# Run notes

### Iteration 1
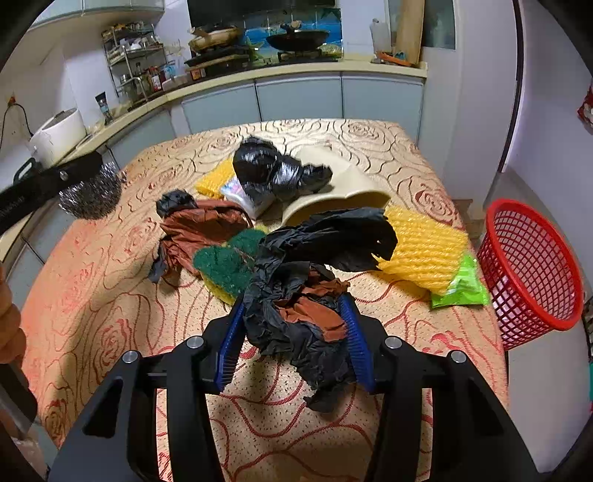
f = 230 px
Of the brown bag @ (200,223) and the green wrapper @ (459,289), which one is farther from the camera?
the brown bag

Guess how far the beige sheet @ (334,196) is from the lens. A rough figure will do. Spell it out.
seven inches


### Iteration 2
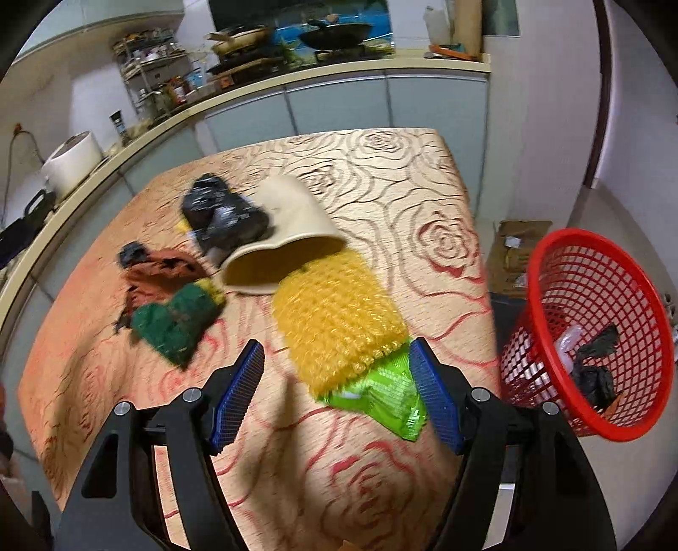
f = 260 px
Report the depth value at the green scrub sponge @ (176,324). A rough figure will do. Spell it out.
six inches

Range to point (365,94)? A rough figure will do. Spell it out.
twenty-nine inches

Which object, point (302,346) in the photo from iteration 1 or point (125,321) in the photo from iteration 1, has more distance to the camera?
point (125,321) in the photo from iteration 1

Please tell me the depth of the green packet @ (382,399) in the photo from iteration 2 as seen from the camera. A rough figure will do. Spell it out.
four inches


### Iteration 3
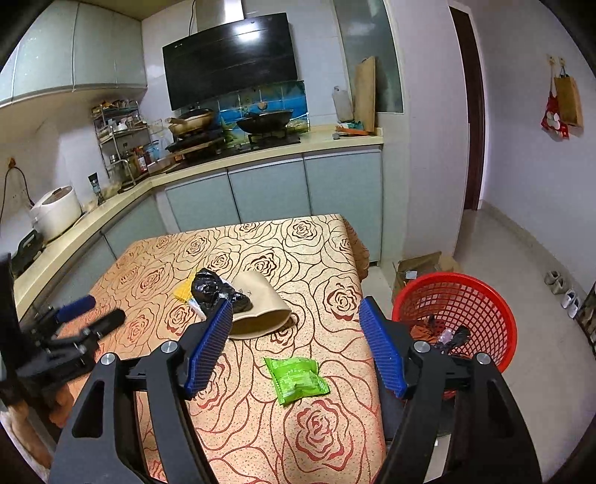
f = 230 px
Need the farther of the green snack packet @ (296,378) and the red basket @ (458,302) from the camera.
the red basket

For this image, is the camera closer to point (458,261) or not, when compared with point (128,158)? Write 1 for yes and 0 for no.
0

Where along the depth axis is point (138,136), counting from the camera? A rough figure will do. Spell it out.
forty-seven inches

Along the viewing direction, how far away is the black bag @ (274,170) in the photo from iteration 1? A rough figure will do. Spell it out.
seven inches

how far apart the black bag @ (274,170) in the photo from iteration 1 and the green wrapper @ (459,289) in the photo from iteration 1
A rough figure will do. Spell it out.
seven inches

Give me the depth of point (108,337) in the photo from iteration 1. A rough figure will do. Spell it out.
six inches

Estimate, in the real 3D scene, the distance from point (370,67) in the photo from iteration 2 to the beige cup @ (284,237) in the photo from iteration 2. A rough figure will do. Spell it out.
thirty-four inches

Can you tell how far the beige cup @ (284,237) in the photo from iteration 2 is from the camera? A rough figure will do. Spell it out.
six inches

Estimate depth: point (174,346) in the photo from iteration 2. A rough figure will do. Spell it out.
six inches

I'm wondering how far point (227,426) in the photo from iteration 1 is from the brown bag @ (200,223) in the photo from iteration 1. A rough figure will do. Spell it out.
six inches

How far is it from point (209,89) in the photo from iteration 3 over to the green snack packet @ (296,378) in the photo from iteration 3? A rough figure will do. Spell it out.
sixty-one inches

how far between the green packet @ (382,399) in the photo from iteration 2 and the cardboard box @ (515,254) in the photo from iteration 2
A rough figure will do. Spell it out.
thirty-three inches

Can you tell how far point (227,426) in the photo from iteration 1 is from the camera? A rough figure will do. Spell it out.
four inches

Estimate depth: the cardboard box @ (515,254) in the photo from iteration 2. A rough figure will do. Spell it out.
twenty-eight inches

